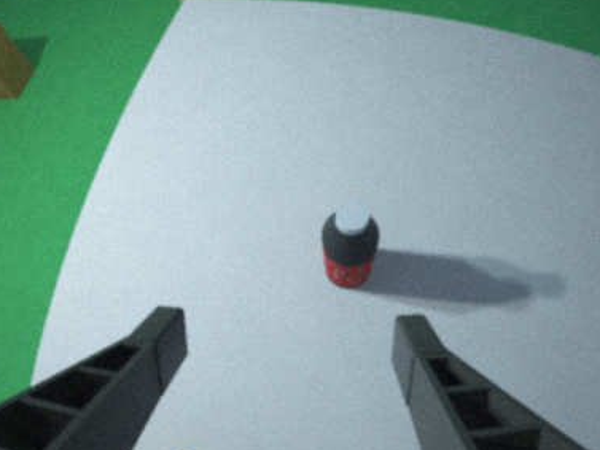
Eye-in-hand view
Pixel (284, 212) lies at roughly 570 mm from the camera.
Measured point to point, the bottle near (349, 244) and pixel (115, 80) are 1820 mm apart.
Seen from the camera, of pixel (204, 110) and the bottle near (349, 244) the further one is pixel (204, 110).
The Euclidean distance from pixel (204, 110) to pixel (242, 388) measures 427 mm.
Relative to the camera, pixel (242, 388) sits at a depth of 490 mm.
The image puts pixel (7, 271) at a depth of 1474 mm.
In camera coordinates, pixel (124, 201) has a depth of 599 mm.
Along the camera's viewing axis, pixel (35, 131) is 1728 mm out.
